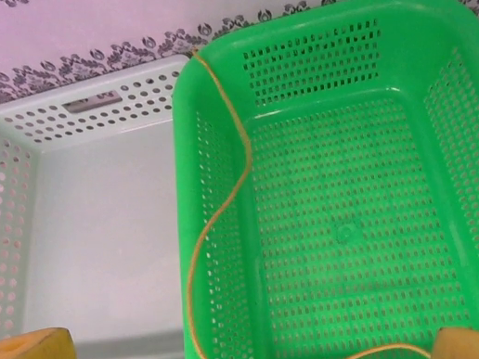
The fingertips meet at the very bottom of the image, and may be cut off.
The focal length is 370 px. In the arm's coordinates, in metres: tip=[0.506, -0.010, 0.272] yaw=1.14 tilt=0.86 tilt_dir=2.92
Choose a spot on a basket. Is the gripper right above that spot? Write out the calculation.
Basket: pixel (474, 168)
Spot straight below the gripper: (320, 351)
Gap right in the picture ≈ 0.140 m
Gap up in the picture ≈ 0.138 m
Picture right, in the arm's axes = (cos(yaw), sin(yaw)) = (cos(1.14), sin(1.14)) = (0.418, 0.909)
Picture up, in the arm's axes = (-sin(yaw), cos(yaw)) = (-0.909, 0.418)
Move = gap right × picture right + gap up × picture up = 0.140 × (0.418, 0.909) + 0.138 × (-0.909, 0.418) = (-0.067, 0.185) m
New position = tip + move = (0.506, -0.010) + (-0.067, 0.185) = (0.439, 0.175) m
Length of the move = √((-0.067)² + 0.185²) = 0.197 m
Lined up (within 0.02 m)? 0.197 ≥ 0.02, so no
